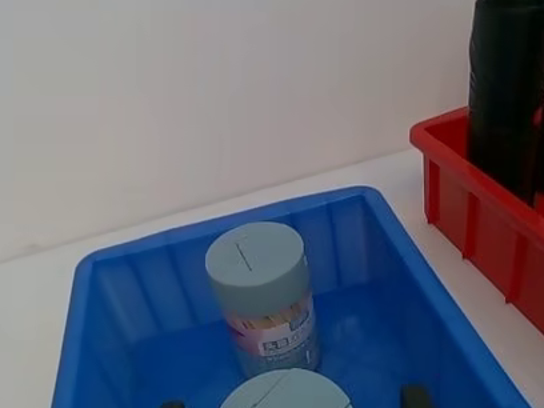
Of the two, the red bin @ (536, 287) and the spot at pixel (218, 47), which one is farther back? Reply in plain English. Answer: For the red bin @ (536, 287) versus the spot at pixel (218, 47), the deeper object is the spot at pixel (218, 47).
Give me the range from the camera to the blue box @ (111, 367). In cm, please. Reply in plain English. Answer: The picture puts the blue box @ (111, 367) at a depth of 26.1 cm.
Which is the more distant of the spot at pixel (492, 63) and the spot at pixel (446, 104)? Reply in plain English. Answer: Of the spot at pixel (492, 63) and the spot at pixel (446, 104), the one farther from the camera is the spot at pixel (446, 104).
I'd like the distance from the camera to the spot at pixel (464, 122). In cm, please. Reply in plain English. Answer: The camera is separated from the spot at pixel (464, 122) by 35.9 cm.
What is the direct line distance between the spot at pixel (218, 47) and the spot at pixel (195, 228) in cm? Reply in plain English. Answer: distance from the spot at pixel (218, 47) to the spot at pixel (195, 228) is roughly 15.8 cm
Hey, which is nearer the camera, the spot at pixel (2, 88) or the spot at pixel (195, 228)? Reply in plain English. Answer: Between the spot at pixel (2, 88) and the spot at pixel (195, 228), the lens is nearest to the spot at pixel (195, 228).
